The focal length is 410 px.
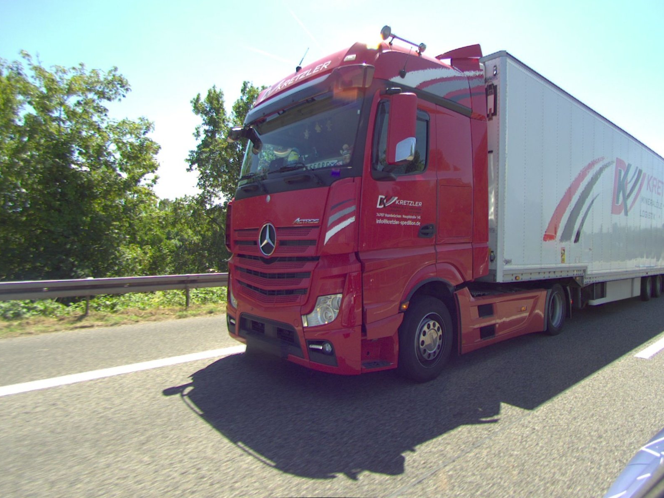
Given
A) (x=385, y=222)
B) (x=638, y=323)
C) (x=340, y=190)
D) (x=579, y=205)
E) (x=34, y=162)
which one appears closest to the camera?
(x=385, y=222)

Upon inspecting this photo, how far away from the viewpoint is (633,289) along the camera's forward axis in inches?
388

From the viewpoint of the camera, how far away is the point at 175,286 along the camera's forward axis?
28.5 feet

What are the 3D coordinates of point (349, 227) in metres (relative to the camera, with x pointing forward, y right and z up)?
(4.37, 0.19, 0.22)

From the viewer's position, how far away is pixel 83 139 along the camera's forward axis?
1229 cm

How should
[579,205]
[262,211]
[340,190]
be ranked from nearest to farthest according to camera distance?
[340,190]
[262,211]
[579,205]

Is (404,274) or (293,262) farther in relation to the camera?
(293,262)

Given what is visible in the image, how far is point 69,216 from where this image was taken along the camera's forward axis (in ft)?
39.5

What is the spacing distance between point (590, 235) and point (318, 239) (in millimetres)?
5805

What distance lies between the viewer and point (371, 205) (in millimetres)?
4104

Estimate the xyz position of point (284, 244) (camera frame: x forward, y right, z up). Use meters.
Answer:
(5.29, -0.61, 0.05)

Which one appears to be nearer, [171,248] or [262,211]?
[262,211]

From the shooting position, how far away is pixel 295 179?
524 centimetres

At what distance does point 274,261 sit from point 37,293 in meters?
4.68

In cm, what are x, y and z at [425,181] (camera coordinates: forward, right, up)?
(449, 102, 71)

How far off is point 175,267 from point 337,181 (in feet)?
49.4

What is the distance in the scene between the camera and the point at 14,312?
27.7 feet

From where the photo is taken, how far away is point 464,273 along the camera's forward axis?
497cm

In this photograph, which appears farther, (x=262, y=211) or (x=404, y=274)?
(x=262, y=211)

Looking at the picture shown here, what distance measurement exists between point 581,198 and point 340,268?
5369 mm

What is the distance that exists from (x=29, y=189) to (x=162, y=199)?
4151 mm

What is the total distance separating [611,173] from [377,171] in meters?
6.90

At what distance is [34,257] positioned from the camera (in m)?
11.5
